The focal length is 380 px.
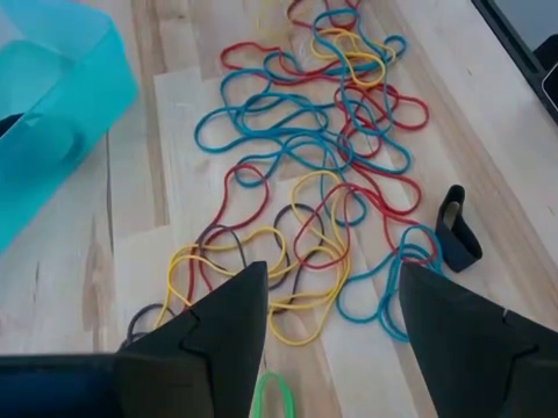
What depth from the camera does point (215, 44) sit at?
0.364m

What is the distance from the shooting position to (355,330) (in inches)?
9.38

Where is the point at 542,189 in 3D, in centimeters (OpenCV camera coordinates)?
(19.7, -1.4, 26.8)

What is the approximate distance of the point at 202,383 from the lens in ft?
0.182

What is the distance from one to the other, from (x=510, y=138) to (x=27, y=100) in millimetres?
421

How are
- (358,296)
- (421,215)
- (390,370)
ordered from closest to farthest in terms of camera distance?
(390,370) < (358,296) < (421,215)

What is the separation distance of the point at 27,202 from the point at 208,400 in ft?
0.963

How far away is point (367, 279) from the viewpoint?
0.252 metres

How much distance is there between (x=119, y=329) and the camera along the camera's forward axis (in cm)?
25.5

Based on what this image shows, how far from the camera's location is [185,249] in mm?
274

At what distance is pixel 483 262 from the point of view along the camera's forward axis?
249 mm

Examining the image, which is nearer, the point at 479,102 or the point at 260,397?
the point at 260,397

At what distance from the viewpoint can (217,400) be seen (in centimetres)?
6.3

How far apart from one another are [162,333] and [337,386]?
19.1cm

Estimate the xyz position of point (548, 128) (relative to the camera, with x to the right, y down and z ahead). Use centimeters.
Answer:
(21.8, -6.5, 29.0)

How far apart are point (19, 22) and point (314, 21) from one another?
28.5 centimetres

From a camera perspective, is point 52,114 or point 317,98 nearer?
point 52,114

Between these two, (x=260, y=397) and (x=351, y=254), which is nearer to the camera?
(x=260, y=397)

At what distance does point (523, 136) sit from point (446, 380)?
0.925 ft

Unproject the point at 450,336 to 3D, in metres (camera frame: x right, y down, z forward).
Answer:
(0.035, 0.026, 0.075)

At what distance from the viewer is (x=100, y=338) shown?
253 millimetres

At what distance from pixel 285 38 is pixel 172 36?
111 millimetres

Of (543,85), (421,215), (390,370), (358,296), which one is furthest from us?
(543,85)
